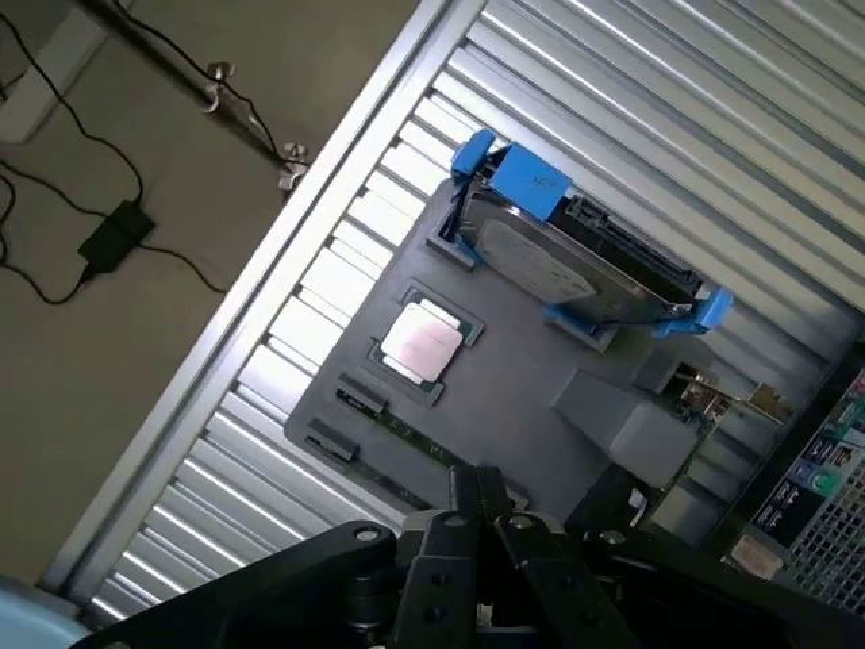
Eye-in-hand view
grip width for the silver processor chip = 0.04 m
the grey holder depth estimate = 0.35 m
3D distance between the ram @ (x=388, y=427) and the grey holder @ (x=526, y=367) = 0.10 m
